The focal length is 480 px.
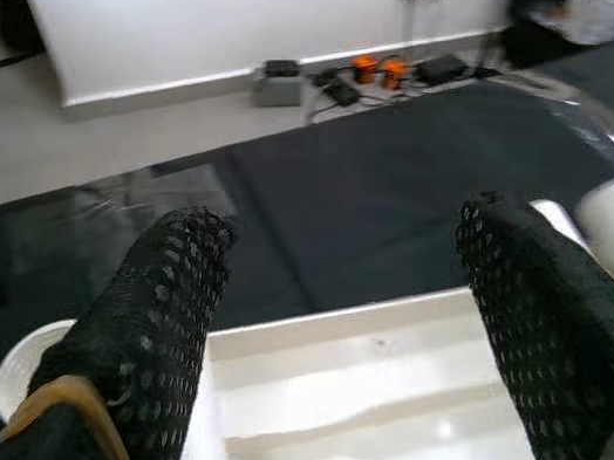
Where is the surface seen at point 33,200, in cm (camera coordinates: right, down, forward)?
(-21.2, -2.3, 35.8)

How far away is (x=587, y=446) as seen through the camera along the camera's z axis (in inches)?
2.47

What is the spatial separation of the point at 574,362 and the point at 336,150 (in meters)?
0.372

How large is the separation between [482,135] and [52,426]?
459 millimetres

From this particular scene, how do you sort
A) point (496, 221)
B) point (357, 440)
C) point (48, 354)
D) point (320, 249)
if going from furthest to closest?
point (320, 249) → point (357, 440) → point (496, 221) → point (48, 354)

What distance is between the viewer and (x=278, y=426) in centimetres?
25.1

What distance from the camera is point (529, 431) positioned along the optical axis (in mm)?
74

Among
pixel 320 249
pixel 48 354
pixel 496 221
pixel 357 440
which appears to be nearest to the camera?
pixel 48 354

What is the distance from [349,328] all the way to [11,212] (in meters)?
0.268

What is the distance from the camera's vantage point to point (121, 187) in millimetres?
376

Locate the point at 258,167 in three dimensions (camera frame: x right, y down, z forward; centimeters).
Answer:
(-4.2, -5.3, 40.4)

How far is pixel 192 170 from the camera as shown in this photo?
1.297ft

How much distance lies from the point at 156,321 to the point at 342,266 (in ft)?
0.914

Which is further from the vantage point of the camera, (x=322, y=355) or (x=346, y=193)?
(x=346, y=193)

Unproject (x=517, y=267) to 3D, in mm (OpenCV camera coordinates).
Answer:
(33, 6, 76)

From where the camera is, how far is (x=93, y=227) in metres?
0.347

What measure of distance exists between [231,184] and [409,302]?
0.609ft

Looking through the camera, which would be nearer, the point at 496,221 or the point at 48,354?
the point at 48,354

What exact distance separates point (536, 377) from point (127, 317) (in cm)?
5.9

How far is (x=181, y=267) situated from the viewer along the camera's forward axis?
2.99 inches

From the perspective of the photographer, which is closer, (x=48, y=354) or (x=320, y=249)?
(x=48, y=354)

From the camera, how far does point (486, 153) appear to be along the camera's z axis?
0.436 meters

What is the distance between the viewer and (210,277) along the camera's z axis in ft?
0.284
